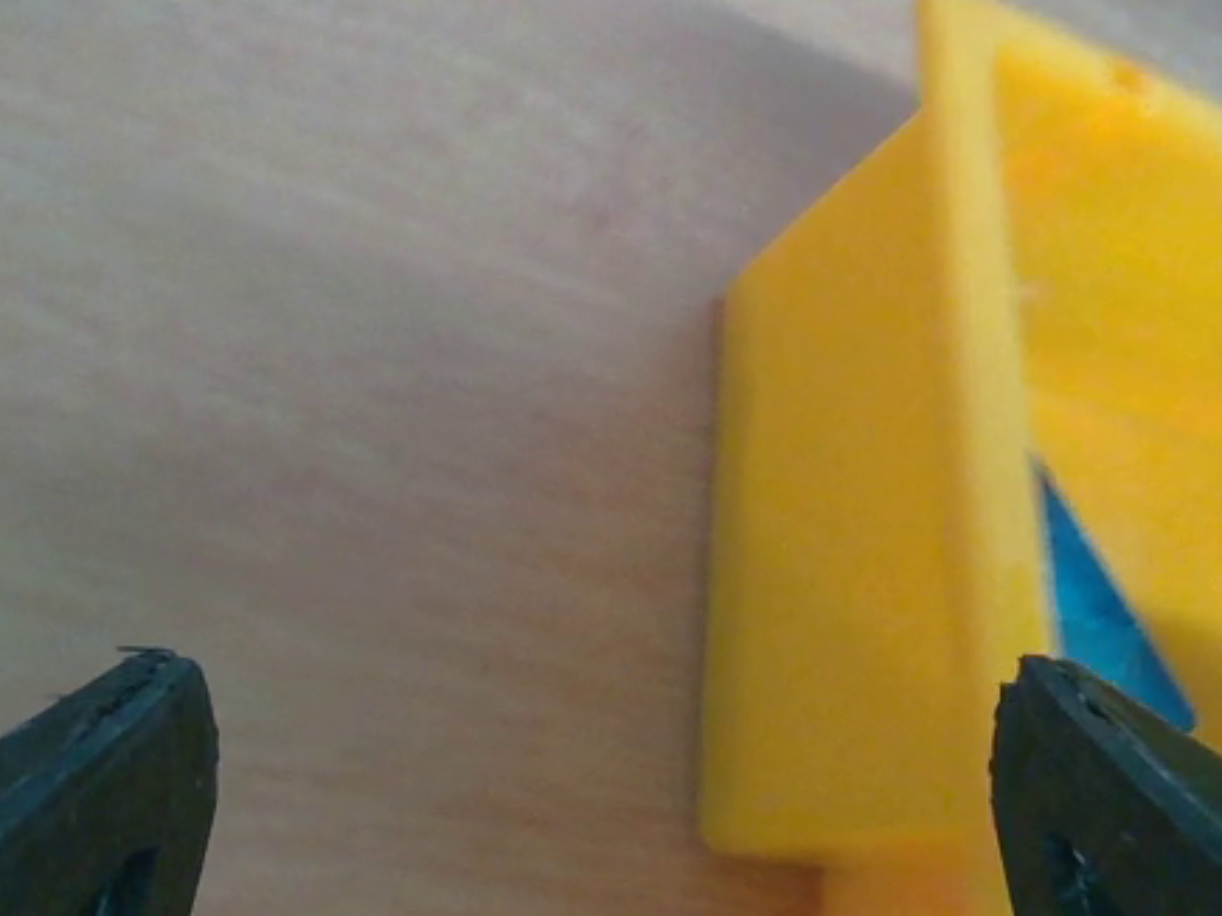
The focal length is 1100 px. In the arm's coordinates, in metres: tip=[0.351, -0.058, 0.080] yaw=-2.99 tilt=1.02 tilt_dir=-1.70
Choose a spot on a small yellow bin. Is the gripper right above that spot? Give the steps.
Small yellow bin: pixel (1077, 273)
Going straight down, the gripper lands at: (388, 803)
Gap right in the image ~ 0.106 m
Gap up in the image ~ 0.092 m
Image right, in the arm's axes = (cos(yaw), sin(yaw)) = (cos(-2.99), sin(-2.99)) = (-0.989, -0.151)
Image up, in the arm's axes = (-sin(yaw), cos(yaw)) = (0.151, -0.989)
Move = gap right * image right + gap up * image up = 0.106 * (-0.989, -0.151) + 0.092 * (0.151, -0.989) = (-0.091, -0.107) m
Target = tip + move = (0.351, -0.058) + (-0.091, -0.107) = (0.260, -0.165) m
Distance to move = sqrt((-0.091)**2 + (-0.107)**2) = 0.140 m
Lined up (within 0.02 m)? 0.140 >= 0.02, so no
